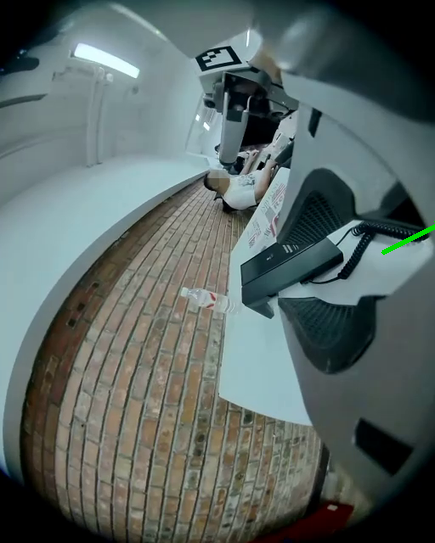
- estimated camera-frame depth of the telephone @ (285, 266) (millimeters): 215
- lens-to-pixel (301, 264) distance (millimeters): 193
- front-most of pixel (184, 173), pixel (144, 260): pixel (144, 260)
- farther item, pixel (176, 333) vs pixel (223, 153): pixel (176, 333)
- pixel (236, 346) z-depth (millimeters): 401
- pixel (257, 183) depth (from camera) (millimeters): 1011
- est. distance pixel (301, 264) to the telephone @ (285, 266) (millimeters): 28
